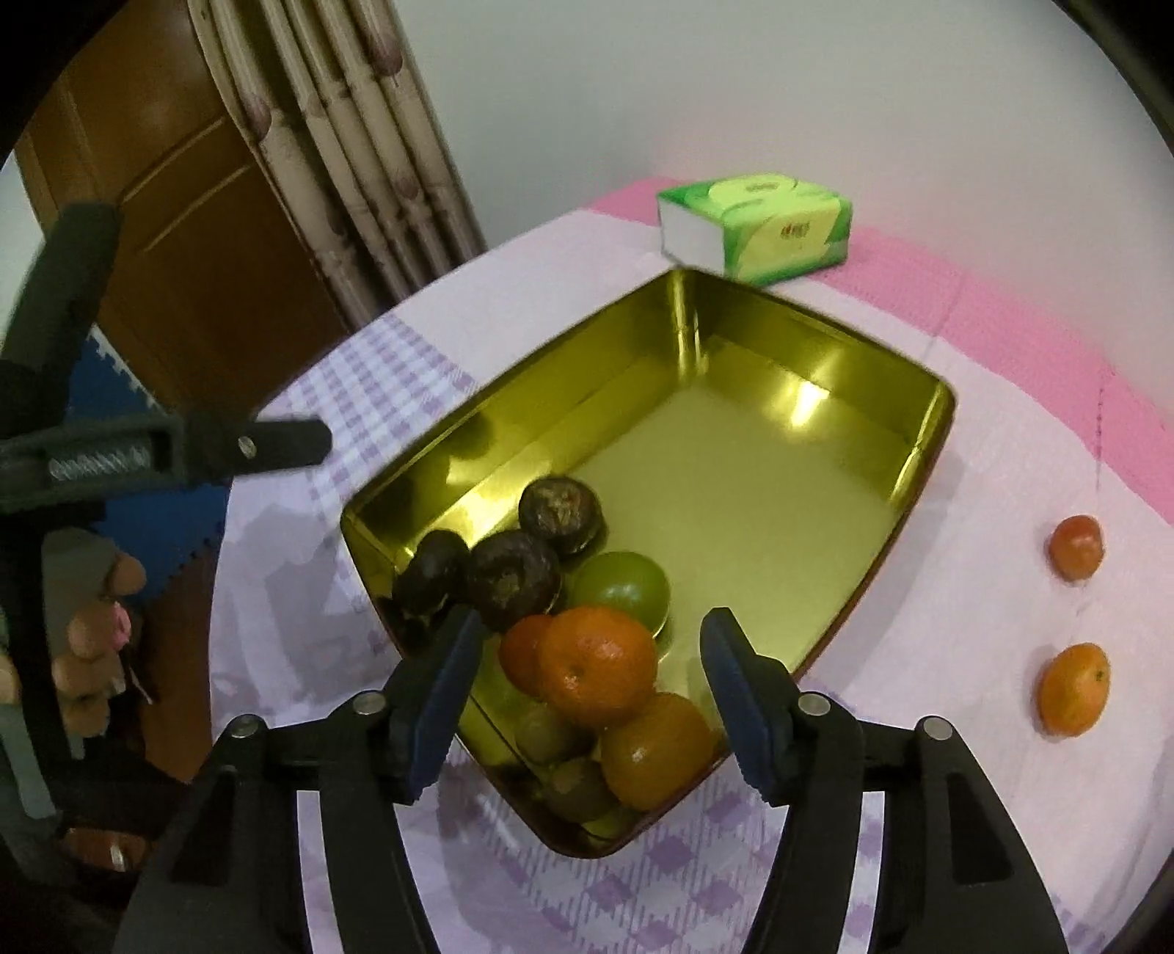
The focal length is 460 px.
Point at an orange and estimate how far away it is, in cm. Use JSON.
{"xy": [596, 657], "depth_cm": 12.3}
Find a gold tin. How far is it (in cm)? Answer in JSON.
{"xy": [752, 445], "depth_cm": 21.4}
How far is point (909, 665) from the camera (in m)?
0.138
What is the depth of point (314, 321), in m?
0.953
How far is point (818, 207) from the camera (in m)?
0.255
